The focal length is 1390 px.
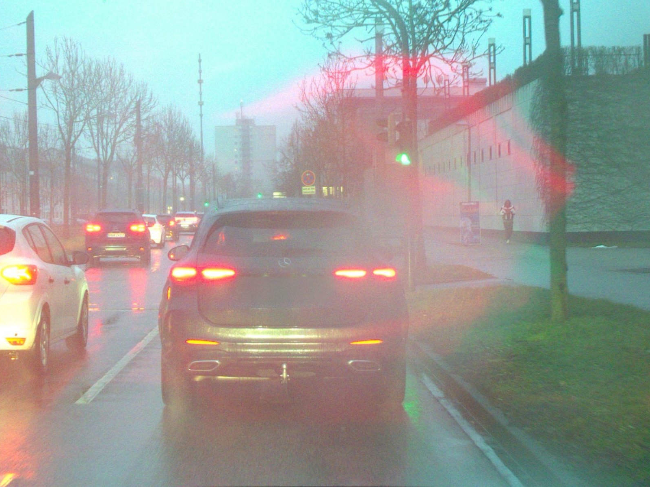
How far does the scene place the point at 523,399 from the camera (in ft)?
33.5

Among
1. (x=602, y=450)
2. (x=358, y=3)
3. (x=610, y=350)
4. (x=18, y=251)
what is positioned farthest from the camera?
(x=358, y=3)

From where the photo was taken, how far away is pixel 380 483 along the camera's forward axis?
9.46 meters

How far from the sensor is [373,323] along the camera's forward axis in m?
9.59

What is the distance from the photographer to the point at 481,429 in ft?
31.2

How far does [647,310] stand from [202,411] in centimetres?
804

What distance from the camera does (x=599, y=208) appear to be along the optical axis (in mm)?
48286

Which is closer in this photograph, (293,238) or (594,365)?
(293,238)

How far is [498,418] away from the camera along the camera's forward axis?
956cm

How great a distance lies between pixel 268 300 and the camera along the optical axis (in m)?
9.57

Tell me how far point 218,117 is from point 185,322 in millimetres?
1425

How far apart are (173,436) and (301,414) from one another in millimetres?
883

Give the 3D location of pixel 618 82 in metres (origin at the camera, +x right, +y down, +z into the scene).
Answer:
(10.15, -5.55, 48.26)

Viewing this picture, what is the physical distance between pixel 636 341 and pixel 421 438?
4.47m

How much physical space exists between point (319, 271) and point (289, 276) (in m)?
0.21

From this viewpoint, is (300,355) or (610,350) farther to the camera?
(610,350)

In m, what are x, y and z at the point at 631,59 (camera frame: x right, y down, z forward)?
(10.71, -6.41, 48.75)

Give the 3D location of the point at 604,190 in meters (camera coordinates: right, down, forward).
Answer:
(9.67, -1.83, 48.24)

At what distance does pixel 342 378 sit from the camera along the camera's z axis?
9562mm

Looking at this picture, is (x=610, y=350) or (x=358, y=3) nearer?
(x=610, y=350)

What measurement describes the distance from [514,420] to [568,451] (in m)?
1.41

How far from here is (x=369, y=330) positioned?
31.4ft

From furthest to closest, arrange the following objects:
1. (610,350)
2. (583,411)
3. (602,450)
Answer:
(610,350) > (583,411) > (602,450)
